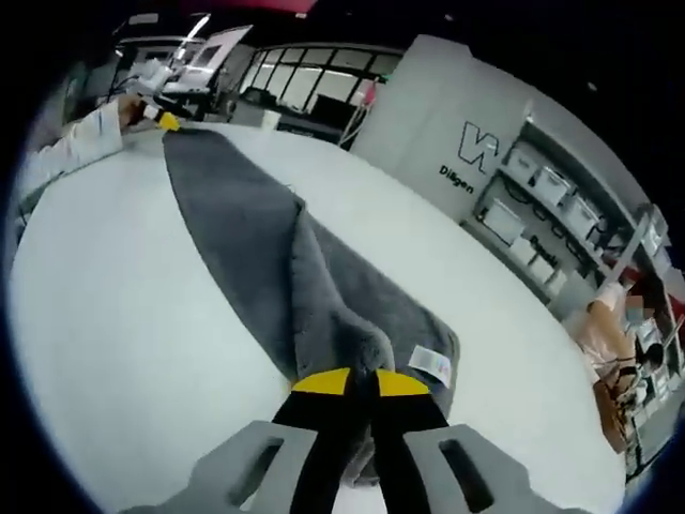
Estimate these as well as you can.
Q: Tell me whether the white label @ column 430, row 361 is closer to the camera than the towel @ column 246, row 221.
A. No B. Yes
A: B.
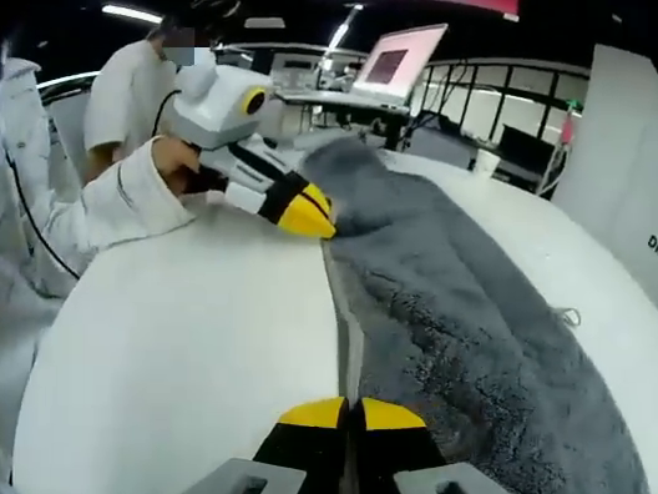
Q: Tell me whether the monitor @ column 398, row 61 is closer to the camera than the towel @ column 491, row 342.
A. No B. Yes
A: A.
